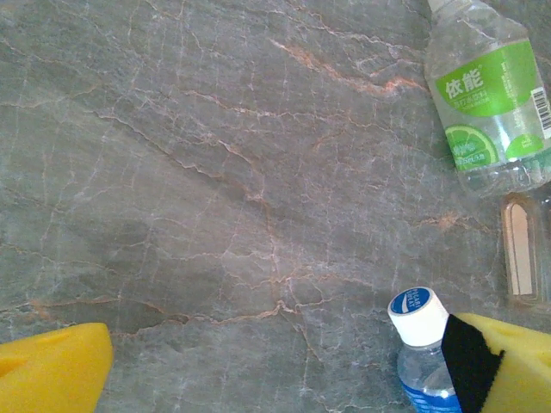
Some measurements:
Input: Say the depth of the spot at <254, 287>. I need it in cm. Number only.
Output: 19.8
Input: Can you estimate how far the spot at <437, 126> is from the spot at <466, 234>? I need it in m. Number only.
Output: 0.089
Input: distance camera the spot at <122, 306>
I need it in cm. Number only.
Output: 17.0
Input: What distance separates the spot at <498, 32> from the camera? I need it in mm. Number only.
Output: 223
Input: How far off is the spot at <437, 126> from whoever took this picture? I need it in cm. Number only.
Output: 26.9
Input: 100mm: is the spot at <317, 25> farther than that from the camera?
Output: Yes.
